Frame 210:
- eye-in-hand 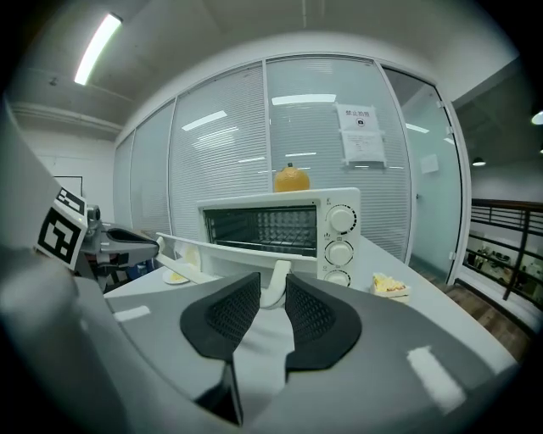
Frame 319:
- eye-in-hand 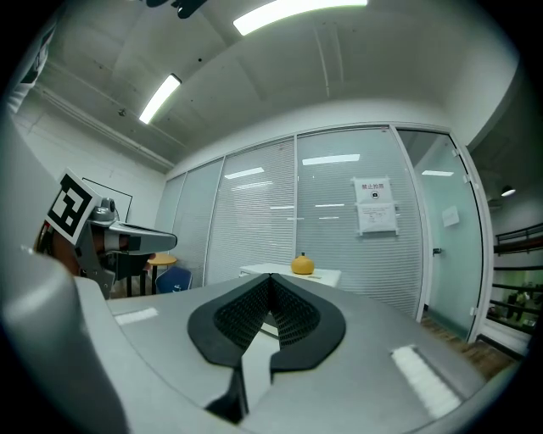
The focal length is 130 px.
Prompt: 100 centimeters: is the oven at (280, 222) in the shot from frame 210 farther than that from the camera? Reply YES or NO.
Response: NO

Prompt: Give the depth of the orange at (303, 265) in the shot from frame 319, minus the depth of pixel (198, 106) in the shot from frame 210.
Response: -46.7 centimeters

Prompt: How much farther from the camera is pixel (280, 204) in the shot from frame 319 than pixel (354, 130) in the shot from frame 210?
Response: 49.0 centimeters

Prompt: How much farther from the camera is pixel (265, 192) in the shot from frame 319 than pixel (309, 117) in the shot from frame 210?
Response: 53.5 centimeters

